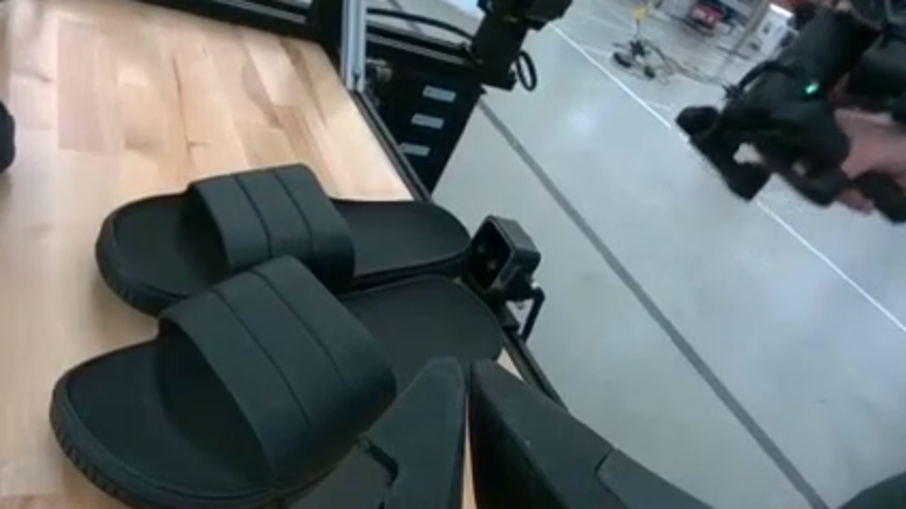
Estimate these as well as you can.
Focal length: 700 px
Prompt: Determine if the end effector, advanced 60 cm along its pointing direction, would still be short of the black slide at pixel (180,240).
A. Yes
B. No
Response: B

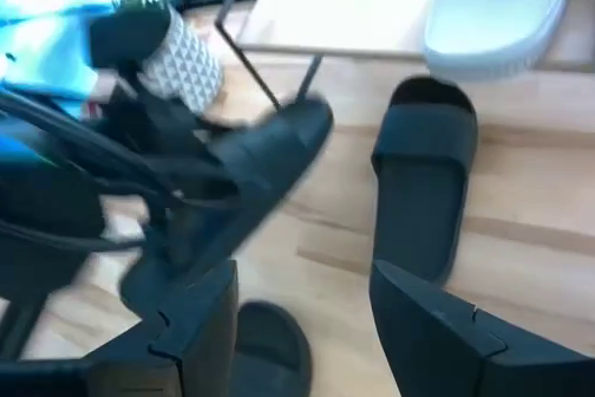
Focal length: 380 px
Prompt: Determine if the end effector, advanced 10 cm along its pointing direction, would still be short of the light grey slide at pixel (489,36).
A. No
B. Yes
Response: B

